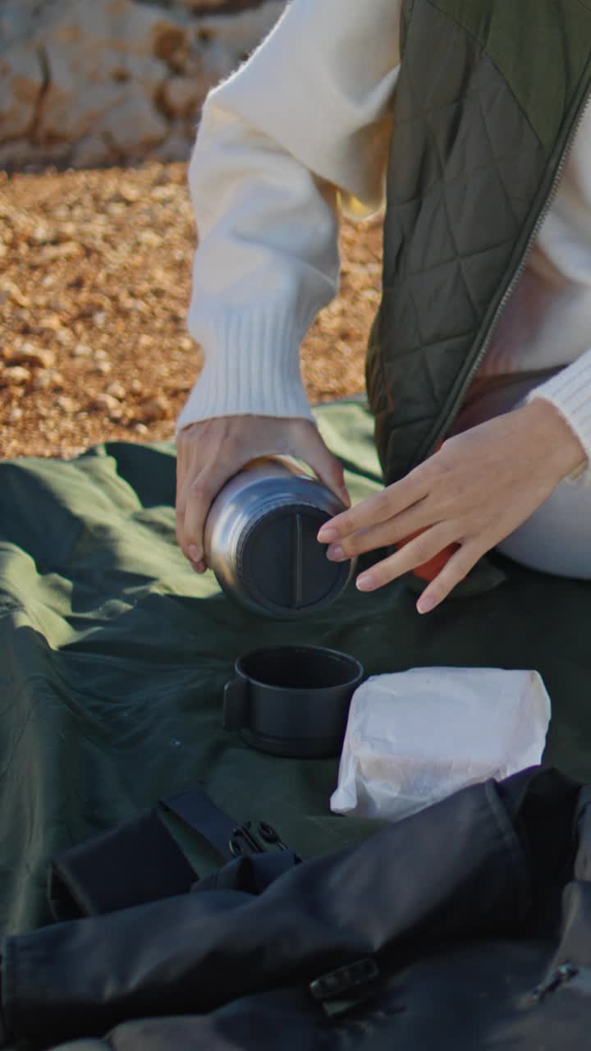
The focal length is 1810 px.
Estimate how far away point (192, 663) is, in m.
1.334
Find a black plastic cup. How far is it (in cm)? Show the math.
Pixel: (292, 700)
Edges: (224, 709), (359, 683)
Size in the image = sqrt((359 - 224)^2 + (709 - 683)^2) = 137 px
Physical size: about 9.2 cm
Depth = focal length * physical size / size in the image = 1810 * 9.2 / 137 = 121.5 cm
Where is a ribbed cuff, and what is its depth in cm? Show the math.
Pixel: (248, 367)
Edges: (176, 427), (302, 322)
Size in the image = sqrt((302 - 176)^2 + (427 - 322)^2) = 164 px
Physical size: about 11.9 cm
Depth = focal length * physical size / size in the image = 1810 * 11.9 / 164 = 131.3 cm
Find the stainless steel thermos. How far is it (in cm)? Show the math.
Pixel: (273, 541)
Edges: (250, 464), (299, 615)
Size in the image = sqrt((299 - 250)^2 + (615 - 464)^2) = 159 px
Physical size: about 10.7 cm
Depth = focal length * physical size / size in the image = 1810 * 10.7 / 159 = 121.8 cm
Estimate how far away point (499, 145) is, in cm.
126.1
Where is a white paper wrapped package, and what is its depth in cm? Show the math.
Pixel: (437, 736)
Edges: (339, 773), (547, 695)
Size in the image = sqrt((547 - 339)^2 + (773 - 695)^2) = 222 px
Physical size: about 14.0 cm
Depth = focal length * physical size / size in the image = 1810 * 14.0 / 222 = 114.1 cm
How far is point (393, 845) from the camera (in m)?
0.968
